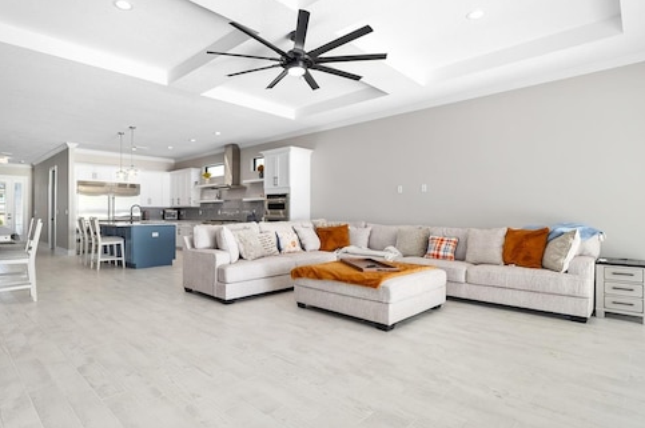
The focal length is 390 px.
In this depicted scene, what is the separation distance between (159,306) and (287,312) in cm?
143

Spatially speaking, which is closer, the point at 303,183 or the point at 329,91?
the point at 329,91

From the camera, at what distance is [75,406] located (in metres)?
2.07

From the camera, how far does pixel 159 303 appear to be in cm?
428

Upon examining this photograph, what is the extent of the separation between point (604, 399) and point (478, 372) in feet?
2.09

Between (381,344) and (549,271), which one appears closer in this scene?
(381,344)

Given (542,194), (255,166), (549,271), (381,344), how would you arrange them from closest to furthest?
(381,344), (549,271), (542,194), (255,166)

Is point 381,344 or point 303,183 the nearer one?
point 381,344

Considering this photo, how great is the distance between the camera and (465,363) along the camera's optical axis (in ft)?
9.37

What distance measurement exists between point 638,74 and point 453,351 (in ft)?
12.0

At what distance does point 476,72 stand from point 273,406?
4197 mm

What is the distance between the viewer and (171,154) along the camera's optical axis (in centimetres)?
1024

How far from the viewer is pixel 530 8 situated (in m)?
3.51

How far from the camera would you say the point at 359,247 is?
6042 mm

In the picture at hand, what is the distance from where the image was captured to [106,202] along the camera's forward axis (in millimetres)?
10018

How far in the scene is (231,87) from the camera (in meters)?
5.32

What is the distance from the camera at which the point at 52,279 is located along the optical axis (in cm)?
559

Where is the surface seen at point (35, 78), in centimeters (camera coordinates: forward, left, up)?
(403, 326, 155)

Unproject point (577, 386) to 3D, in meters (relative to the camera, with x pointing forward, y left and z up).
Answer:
(2.58, -1.52, -1.03)

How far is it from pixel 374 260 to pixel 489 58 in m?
2.64

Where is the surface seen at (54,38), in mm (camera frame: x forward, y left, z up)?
(3443, 2609, 1713)

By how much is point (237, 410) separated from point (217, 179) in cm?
828

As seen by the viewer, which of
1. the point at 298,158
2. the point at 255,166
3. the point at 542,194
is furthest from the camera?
the point at 255,166
